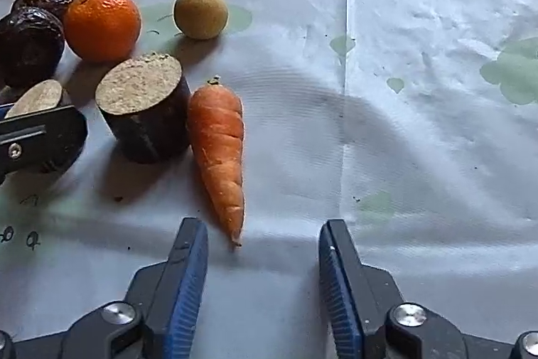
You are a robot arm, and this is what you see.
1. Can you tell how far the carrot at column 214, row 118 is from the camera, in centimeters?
15.0 cm.
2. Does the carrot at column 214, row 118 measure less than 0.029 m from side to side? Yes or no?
yes
